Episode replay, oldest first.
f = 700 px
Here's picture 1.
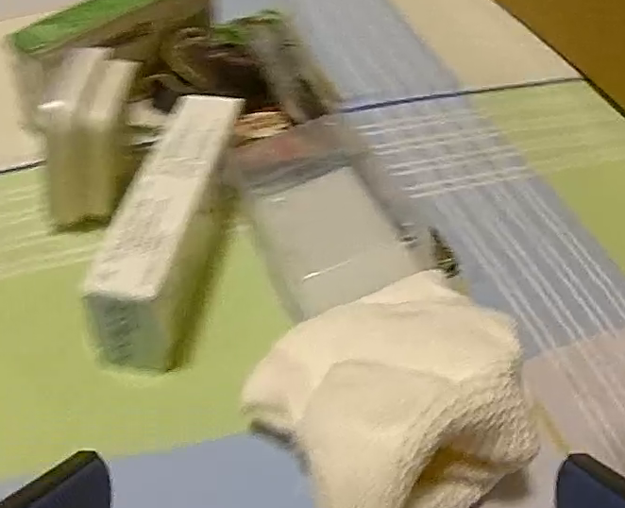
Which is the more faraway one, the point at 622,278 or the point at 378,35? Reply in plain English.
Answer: The point at 378,35 is further away.
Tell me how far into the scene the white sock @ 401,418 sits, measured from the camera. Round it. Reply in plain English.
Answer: Roughly 19 centimeters.
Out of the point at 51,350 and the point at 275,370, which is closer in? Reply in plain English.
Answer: It's the point at 275,370.
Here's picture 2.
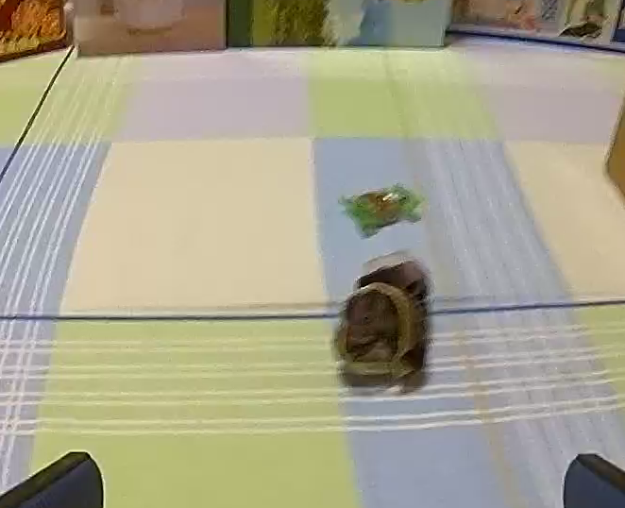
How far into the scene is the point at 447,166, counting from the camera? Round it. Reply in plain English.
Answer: Estimated at 50 centimeters.
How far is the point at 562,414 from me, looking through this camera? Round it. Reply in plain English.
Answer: 34 centimeters from the camera.
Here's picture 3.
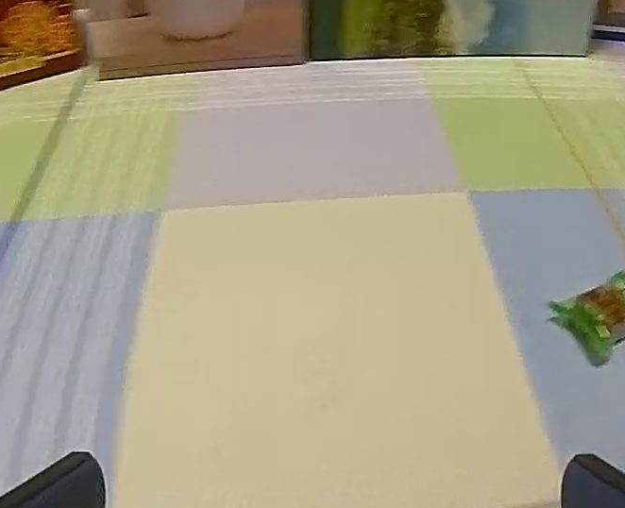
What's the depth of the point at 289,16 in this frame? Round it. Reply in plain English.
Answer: Depth: 42 centimeters.
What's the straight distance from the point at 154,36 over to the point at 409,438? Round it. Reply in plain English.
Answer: Just about 30 centimeters.
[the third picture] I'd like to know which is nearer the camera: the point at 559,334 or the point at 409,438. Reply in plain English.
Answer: Closer: the point at 409,438
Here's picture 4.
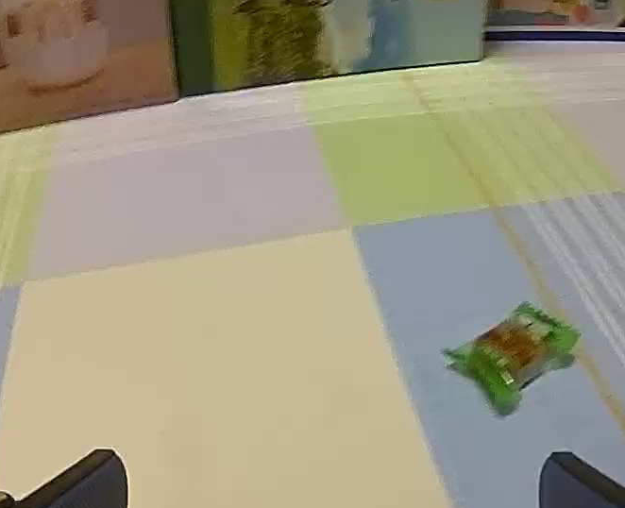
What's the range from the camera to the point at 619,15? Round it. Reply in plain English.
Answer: Approximately 49 centimeters.
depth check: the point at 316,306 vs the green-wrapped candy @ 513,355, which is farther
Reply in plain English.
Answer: The point at 316,306 is the more distant one.
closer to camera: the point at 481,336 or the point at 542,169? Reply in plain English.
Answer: The point at 481,336 is in front.
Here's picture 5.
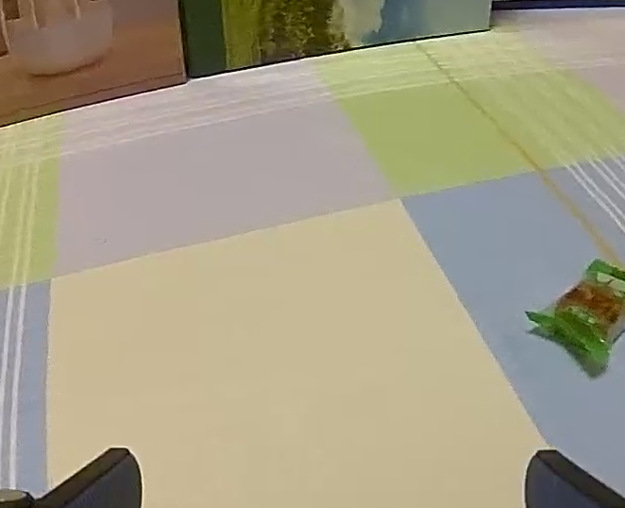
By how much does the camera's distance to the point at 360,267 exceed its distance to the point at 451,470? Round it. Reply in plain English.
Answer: It's 7 centimeters farther away.
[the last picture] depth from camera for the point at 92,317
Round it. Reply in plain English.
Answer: It's roughly 25 centimeters from the lens.
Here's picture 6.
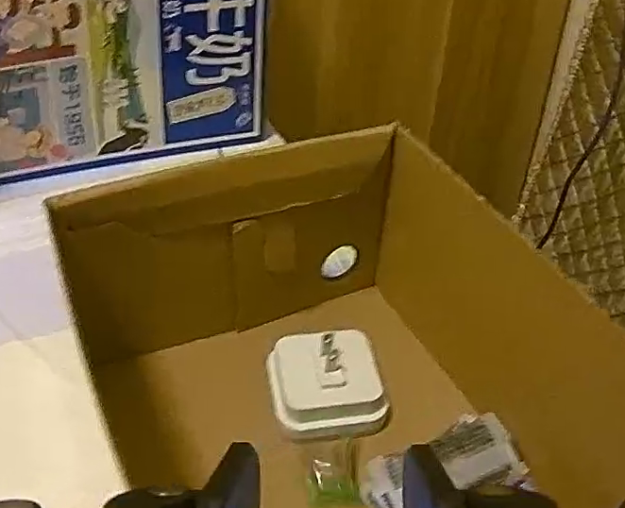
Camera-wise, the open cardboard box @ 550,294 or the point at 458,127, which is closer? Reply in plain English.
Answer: The open cardboard box @ 550,294, by the look of it.
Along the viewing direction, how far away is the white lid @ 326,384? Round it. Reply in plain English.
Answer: I'd estimate 39 centimeters.
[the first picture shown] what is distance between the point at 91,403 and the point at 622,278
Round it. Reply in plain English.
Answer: Close to 24 centimeters.
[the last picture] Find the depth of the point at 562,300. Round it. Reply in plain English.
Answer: About 32 centimeters.
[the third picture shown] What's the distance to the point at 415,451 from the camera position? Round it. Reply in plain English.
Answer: Close to 23 centimeters.
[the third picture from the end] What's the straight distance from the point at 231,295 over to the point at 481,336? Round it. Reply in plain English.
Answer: approx 10 centimeters
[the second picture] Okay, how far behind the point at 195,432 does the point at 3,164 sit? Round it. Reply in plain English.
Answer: The point at 3,164 is 15 centimeters farther back.
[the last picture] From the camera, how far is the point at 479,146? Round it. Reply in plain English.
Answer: Roughly 96 centimeters from the viewpoint.
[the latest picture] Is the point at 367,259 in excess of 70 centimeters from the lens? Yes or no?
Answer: no
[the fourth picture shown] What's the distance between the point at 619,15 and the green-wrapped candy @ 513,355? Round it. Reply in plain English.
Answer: 38 centimeters or so.
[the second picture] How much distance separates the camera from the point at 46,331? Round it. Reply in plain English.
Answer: 36 centimeters or so.
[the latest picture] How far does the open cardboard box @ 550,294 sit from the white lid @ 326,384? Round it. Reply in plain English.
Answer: ~14 centimeters
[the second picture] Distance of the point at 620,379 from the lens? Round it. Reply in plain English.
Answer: It's about 36 centimeters away.
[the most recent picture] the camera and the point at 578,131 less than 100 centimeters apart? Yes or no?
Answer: yes
